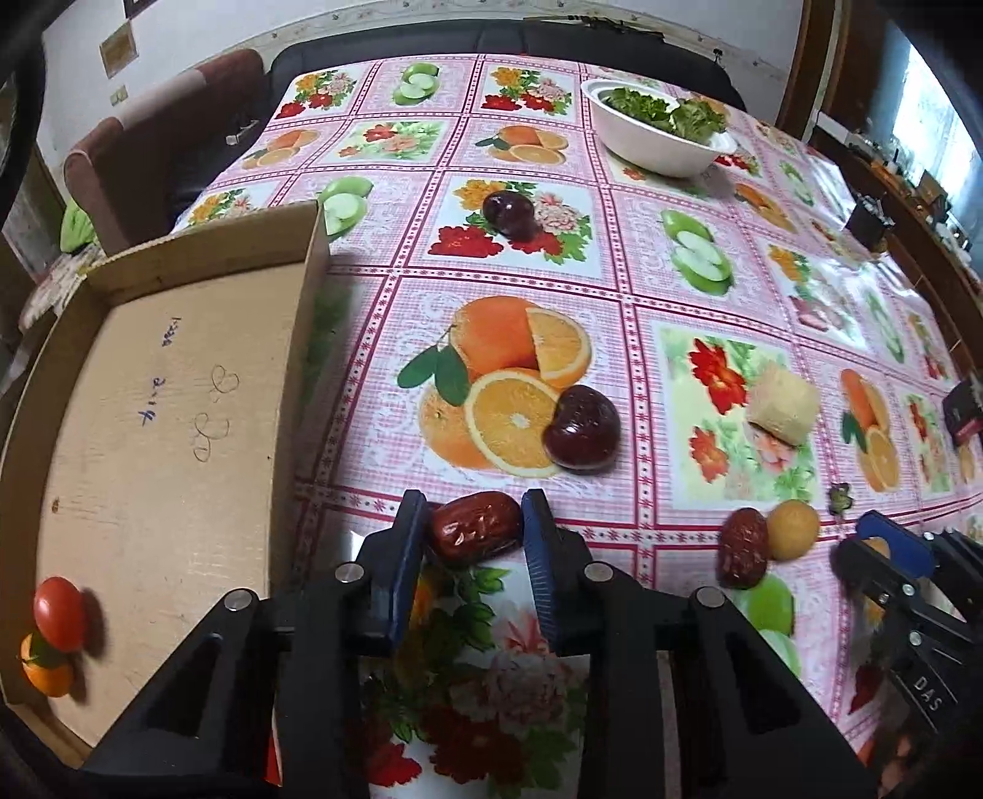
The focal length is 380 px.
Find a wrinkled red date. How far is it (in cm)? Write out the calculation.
Position in the image: (479, 525)
Edges: (431, 546), (519, 507)
Size in the image = √((519 − 431)² + (546 − 507)²) = 96 px
Physical size ≈ 3.0 cm
Distance from the camera = focal length × physical size ÷ size in the image = 380 × 3.0 ÷ 96 = 11.9 cm
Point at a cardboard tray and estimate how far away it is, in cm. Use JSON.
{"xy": [199, 495], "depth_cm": 12.1}
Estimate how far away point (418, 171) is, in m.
0.247
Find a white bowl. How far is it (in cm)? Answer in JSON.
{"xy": [650, 148], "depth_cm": 22.6}
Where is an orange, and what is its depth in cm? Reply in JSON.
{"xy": [510, 406], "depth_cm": 15.0}
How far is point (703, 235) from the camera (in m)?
0.215
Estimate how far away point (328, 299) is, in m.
0.181
